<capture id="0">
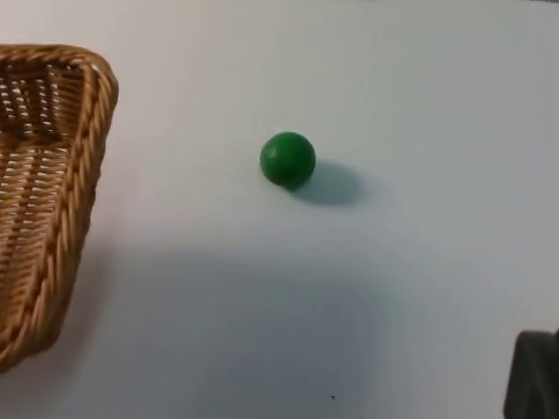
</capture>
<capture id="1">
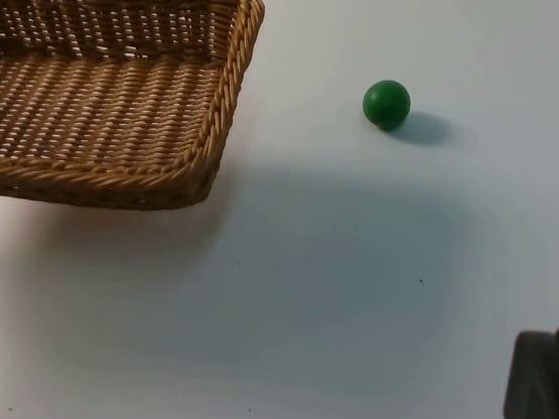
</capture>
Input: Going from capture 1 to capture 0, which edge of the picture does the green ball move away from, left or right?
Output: right
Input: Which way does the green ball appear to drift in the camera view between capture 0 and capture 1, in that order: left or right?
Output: right
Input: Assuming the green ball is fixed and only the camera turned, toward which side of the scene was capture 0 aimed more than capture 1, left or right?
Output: right
